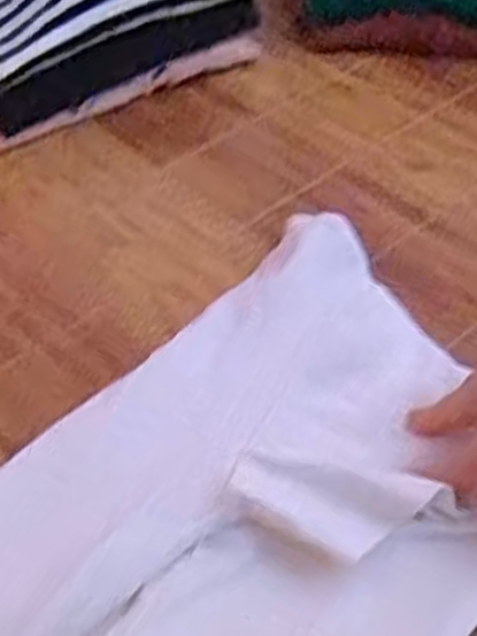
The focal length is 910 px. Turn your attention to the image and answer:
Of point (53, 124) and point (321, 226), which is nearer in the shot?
point (321, 226)

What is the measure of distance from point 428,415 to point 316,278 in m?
0.10

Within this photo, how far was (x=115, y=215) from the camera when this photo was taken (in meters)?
0.56

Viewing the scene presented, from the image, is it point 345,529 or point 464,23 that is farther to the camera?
point 464,23

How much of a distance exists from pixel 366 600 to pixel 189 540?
0.08 meters

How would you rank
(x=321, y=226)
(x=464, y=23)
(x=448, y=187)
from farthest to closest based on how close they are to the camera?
(x=464, y=23) > (x=448, y=187) > (x=321, y=226)

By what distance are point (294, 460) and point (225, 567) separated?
2.37 inches

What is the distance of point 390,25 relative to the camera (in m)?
0.71

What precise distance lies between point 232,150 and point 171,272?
126 millimetres

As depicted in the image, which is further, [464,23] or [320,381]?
[464,23]

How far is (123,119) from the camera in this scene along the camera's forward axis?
2.068ft

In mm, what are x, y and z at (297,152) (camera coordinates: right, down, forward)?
(39, -109, 612)

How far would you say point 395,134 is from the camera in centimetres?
63.8

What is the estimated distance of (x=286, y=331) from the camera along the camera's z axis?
18.44 inches

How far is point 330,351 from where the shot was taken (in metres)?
0.46

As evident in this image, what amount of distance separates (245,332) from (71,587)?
160 millimetres

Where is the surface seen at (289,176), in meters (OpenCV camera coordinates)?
(0.032, -0.090, 0.594)

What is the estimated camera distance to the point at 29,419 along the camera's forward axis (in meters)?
0.44

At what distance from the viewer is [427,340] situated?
48.3cm

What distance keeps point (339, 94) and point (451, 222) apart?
0.15 metres

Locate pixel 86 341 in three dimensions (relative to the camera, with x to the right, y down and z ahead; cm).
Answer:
(-8.1, 1.3, 48.6)

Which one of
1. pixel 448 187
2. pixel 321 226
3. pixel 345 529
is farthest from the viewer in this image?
pixel 448 187

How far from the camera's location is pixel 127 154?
0.60 meters
